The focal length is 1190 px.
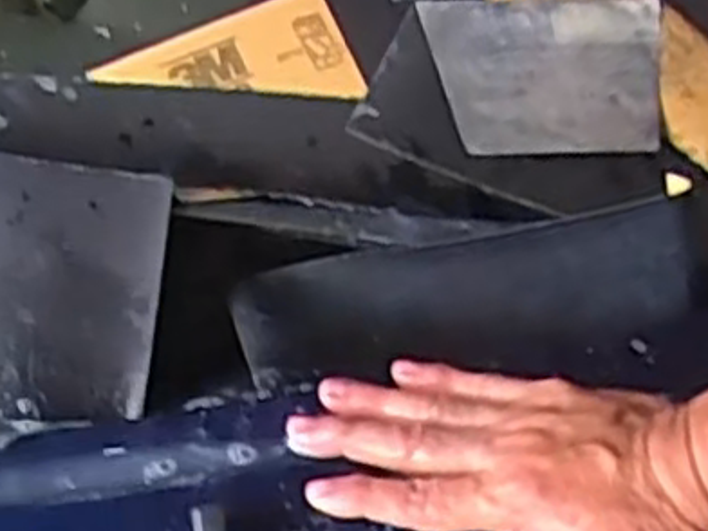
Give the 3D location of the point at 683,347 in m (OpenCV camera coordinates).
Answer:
(0.164, 0.042, 0.606)

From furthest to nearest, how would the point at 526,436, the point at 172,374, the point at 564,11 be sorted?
the point at 564,11, the point at 172,374, the point at 526,436

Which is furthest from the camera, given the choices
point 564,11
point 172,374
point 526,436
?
point 564,11

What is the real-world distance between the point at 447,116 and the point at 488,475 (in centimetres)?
24.8

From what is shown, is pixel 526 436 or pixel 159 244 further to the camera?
pixel 159 244

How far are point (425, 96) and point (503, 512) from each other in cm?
27.2

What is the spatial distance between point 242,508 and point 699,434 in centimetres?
19.6

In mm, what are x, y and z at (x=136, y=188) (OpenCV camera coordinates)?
(-115, -40, 627)

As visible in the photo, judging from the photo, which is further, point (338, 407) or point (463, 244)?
point (463, 244)

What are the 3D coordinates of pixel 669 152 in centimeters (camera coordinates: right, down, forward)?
(18.1, -6.4, 71.0)

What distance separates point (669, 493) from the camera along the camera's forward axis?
49.5cm

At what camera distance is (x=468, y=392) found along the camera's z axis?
55.7 cm

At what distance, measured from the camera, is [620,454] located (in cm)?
50.5

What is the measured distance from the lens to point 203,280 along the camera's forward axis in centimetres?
62.6

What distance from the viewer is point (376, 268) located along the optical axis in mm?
635

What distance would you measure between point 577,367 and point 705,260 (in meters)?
0.090

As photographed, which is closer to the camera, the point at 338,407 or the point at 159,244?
the point at 338,407

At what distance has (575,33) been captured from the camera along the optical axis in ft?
2.392

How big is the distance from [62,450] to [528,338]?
9.56 inches

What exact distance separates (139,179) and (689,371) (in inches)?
11.68

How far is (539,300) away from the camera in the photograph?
646mm

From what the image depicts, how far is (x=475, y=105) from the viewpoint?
0.693 m

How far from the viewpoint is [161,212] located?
2.041 ft
